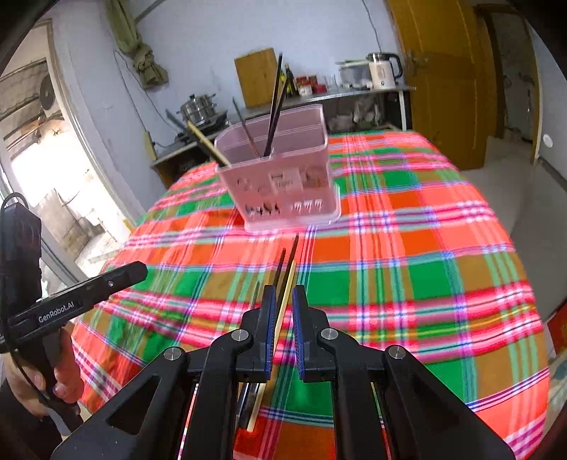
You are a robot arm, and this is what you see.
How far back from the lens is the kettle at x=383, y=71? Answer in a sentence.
That's 88.7 cm.
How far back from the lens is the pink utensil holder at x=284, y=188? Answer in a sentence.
That's 27.2 cm.
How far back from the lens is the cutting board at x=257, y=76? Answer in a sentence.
That's 129.5 cm.
